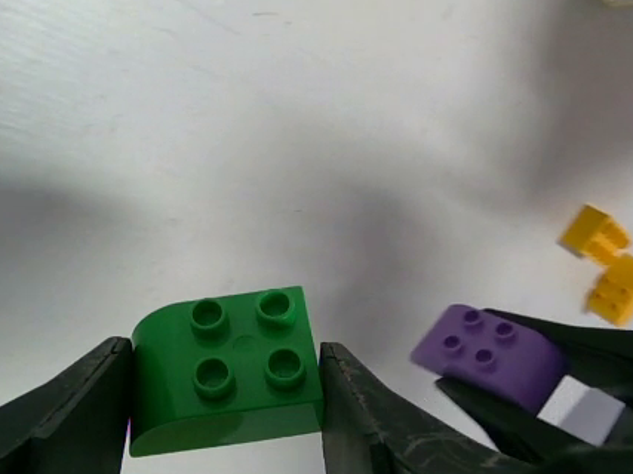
How far away does the point at (x=218, y=368) sit from the point where this was shot, in centimeters? Number only. -> 13.0
How far away does the point at (x=292, y=276) sit from the point where this was shot, in centimeters? Number only. -> 29.1
How far away does the point at (x=166, y=122) sit from the point where this was shot, in centimeters? Number only. -> 20.5
How far away does the point at (x=257, y=295) sit from the point where this was shot, in centimeters? Number only. -> 14.3
How far away does the point at (x=611, y=150) sit from the point where this was shot, in centimeters? Number only. -> 43.4
How far away does the point at (x=552, y=91) sit from the point where this was shot, in centimeters? Number only. -> 34.7
what's the real distance the point at (x=257, y=295) to the point at (x=166, y=122)
I need it in centimeters. Number only. -> 9.2
what is distance of the point at (x=140, y=22) to the camera
I need it in centimeters. Number only. -> 18.2
